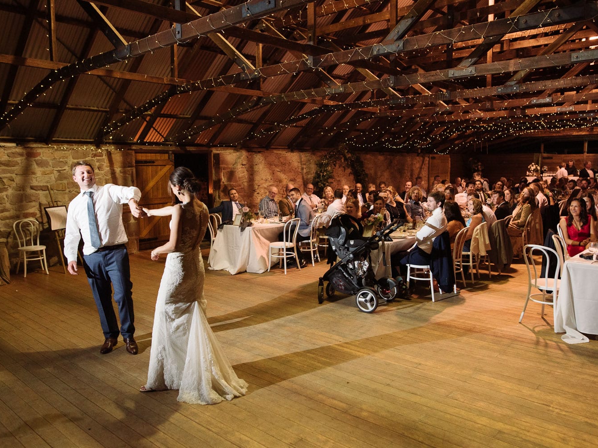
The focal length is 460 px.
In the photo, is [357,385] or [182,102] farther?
[182,102]

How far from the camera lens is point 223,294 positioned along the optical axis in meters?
6.37

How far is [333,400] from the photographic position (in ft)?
11.0

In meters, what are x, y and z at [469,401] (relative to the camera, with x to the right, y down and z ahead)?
(1.22, 1.27, 3.29)

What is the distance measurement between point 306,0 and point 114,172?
6.84 meters

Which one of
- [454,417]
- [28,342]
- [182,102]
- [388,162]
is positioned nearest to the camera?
[454,417]

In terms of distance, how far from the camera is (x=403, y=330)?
15.7 feet

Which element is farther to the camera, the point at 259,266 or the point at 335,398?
the point at 259,266

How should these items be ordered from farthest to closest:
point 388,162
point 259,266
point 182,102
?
point 388,162, point 182,102, point 259,266

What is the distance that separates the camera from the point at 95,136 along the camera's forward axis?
9.08 m

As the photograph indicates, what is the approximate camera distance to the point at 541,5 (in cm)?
1002

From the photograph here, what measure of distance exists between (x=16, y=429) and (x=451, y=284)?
475 cm

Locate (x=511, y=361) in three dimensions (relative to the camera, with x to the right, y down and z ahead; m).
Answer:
(1.84, 1.19, 3.98)

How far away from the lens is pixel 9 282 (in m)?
7.13

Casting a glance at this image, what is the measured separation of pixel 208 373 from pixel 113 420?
0.68 m

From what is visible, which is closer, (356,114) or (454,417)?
(454,417)

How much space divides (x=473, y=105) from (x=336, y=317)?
25.7 feet

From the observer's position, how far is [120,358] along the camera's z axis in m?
4.20

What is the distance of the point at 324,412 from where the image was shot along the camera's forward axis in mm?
3177

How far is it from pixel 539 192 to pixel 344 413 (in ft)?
24.7

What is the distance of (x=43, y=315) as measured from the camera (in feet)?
18.2

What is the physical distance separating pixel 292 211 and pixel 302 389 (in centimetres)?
546

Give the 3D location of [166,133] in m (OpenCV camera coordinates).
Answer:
(-2.88, -1.98, 10.13)
